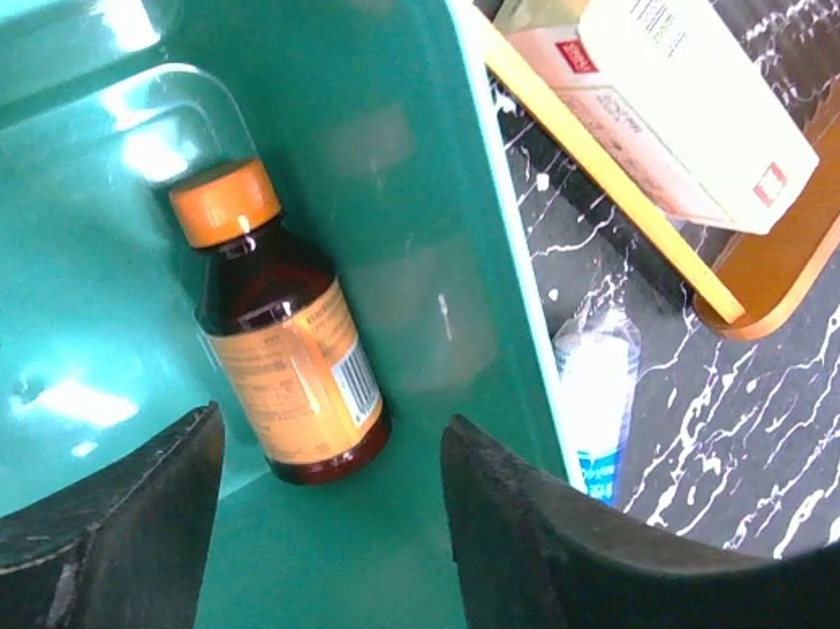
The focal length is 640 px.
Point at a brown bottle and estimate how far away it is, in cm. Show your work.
Position in the image: (274, 317)
Edge pixels: (216, 353), (340, 290)
Size in pixels = sqrt((340 - 216)^2 + (353 - 290)^2) = 139 px
Actual size: about 4.1 cm
Depth = focal length * actual size / size in pixels = 640 * 4.1 / 139 = 18.9 cm
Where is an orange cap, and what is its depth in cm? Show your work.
Position in the image: (227, 201)
Edge pixels: (180, 221), (269, 183)
Size in pixels = sqrt((269 - 180)^2 + (221 - 183)^2) = 97 px
Actual size: about 2.7 cm
Depth = focal length * actual size / size in pixels = 640 * 2.7 / 97 = 17.8 cm
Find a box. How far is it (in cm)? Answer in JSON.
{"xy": [619, 31], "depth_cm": 18.0}
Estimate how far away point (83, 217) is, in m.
0.192
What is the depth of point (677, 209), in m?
0.247
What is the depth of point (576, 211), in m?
0.264
